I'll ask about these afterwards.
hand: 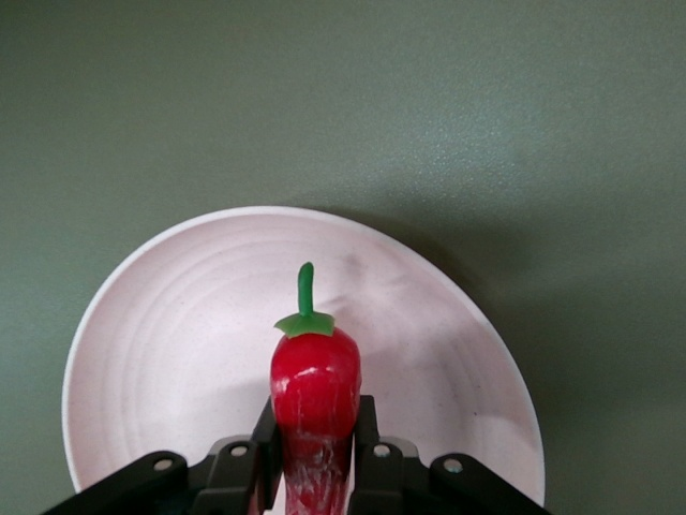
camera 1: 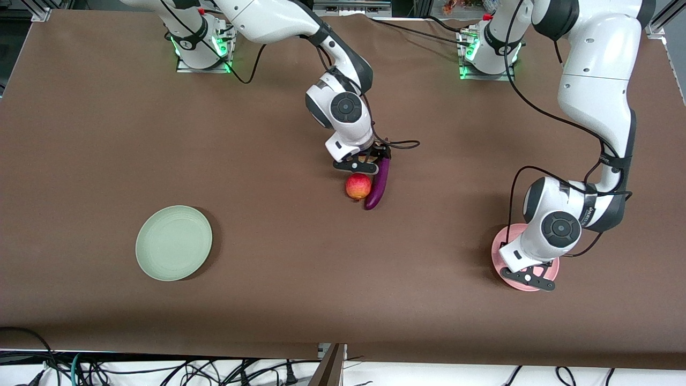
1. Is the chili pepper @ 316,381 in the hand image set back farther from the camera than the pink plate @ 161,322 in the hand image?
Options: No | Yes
No
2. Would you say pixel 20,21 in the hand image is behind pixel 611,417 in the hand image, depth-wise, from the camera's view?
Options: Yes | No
Yes
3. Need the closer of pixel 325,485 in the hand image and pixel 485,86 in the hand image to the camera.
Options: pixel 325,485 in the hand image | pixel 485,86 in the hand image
pixel 325,485 in the hand image
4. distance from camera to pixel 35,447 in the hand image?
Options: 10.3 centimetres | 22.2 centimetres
22.2 centimetres
